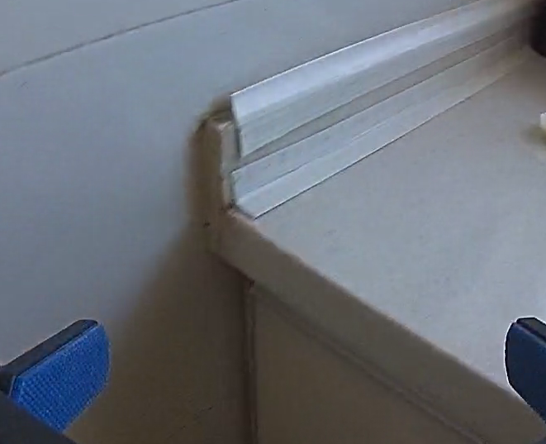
i need the depth for the white countertop near (478, 248)
In centimetres, please.
33.9
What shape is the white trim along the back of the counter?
It is a long, straight, narrow strip.
Please report the distance between the lens and point (131, 169). In centimetres, please.
31.4
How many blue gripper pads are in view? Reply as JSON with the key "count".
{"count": 2}
Which object lies further away from the lens, point (302, 93) or point (176, 124)?
point (302, 93)
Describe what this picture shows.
A pale countertop with white trim along its back edge stands against a plain wall, with parts of a gripper showing at the lower corners.
I want the one farther from the camera, point (163, 45) or point (475, 35).
point (475, 35)
